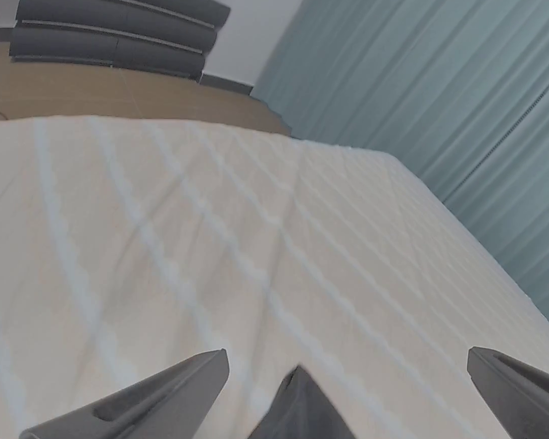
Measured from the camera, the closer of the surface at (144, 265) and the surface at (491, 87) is the surface at (144, 265).
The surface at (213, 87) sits 1.81 meters from the camera.
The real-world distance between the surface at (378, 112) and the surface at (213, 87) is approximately 1.18 meters.
